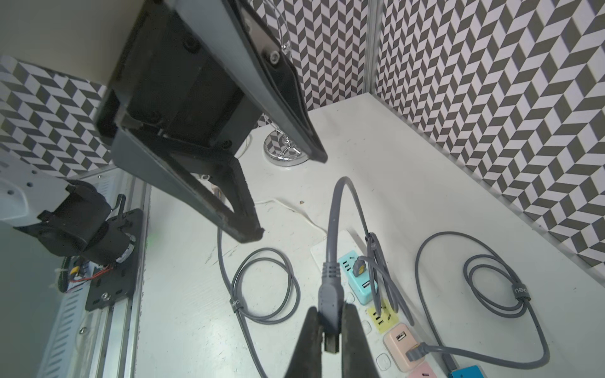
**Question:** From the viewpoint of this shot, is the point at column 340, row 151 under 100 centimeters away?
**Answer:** Yes

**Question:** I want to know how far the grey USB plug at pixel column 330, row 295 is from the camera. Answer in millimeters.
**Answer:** 97 millimeters

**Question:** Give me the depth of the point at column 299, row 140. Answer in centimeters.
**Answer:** 9.8 centimeters

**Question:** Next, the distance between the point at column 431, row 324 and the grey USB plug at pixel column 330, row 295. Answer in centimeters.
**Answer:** 32.1 centimeters

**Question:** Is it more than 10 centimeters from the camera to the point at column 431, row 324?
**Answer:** Yes

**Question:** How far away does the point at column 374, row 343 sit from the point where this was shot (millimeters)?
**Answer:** 293 millimeters

